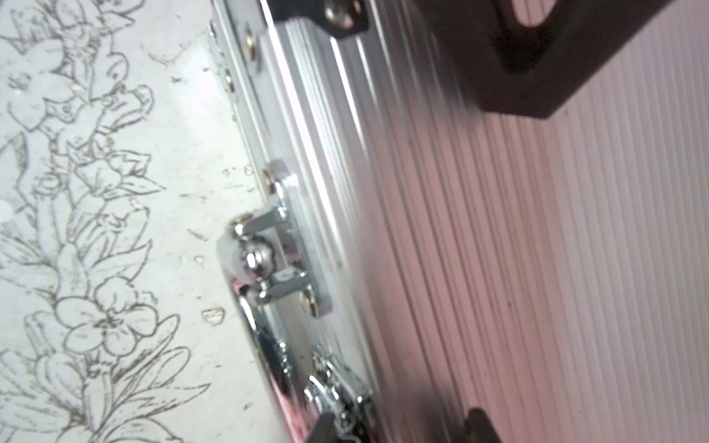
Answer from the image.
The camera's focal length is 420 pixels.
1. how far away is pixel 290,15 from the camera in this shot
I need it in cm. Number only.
7.7
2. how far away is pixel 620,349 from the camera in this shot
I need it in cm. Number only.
12.3
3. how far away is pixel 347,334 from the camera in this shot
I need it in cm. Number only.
9.3
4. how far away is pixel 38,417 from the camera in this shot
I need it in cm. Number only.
12.2
